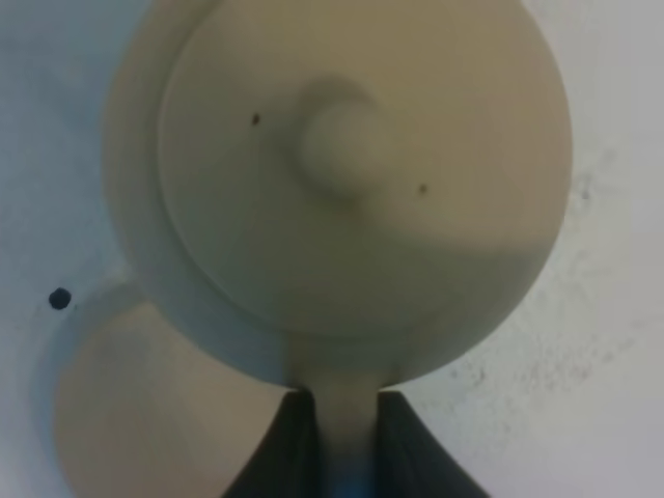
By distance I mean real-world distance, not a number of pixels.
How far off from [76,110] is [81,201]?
0.093 feet

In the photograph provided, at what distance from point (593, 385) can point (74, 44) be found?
203 mm

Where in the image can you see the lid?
[415,239]

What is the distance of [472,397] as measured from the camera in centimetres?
22.5

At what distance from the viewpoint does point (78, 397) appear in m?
0.219

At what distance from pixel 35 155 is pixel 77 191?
0.016 metres

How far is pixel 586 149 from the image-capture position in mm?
197

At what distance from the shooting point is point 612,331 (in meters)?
0.217

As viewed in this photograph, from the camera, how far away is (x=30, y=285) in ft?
0.690

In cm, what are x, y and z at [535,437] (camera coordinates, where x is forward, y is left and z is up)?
(23.0, -7.4, -6.9)

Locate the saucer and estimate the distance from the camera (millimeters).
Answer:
(126, 406), 217 millimeters

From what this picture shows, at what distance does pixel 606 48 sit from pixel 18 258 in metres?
0.194

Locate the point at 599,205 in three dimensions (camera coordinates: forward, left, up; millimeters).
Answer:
(202, -85, 13)

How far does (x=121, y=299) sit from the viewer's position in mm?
211

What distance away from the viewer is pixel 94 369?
0.708 feet

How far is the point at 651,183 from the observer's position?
200 mm
